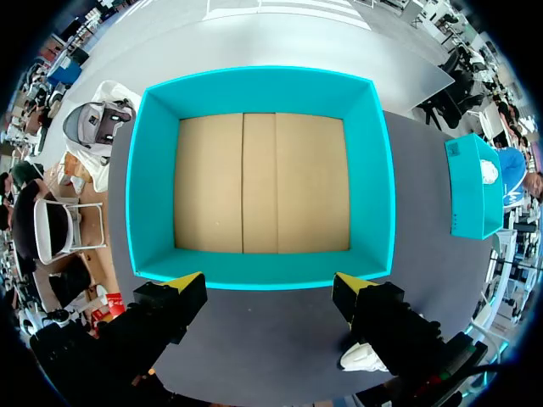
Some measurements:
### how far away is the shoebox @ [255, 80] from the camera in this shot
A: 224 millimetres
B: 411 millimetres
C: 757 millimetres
A

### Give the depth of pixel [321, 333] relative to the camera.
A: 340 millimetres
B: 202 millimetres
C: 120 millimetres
A

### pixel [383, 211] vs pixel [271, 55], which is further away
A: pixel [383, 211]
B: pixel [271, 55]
B

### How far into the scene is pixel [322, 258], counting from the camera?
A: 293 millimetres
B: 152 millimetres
A

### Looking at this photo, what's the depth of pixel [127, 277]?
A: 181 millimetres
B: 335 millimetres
B

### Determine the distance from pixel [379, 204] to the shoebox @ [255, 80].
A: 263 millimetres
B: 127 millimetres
A

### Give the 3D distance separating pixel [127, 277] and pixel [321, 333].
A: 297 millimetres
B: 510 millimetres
B

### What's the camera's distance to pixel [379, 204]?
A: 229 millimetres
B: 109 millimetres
A

